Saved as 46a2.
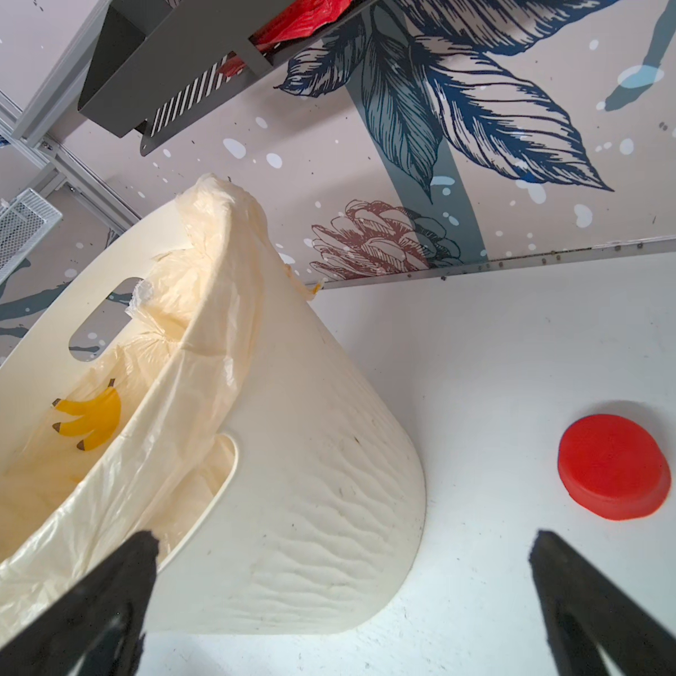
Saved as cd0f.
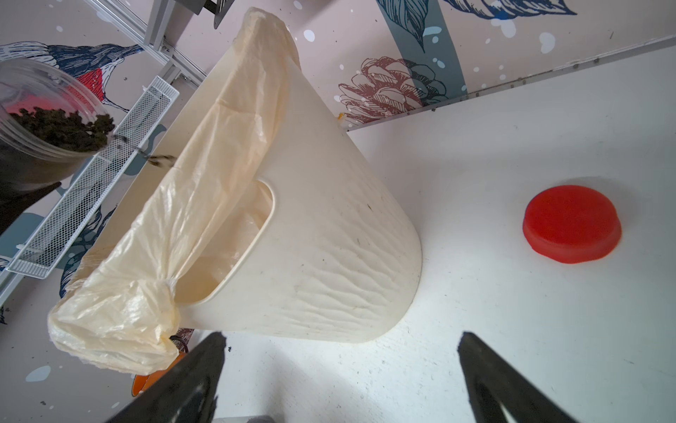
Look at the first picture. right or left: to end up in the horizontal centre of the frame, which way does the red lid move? left
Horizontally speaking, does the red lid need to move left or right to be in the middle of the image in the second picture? left
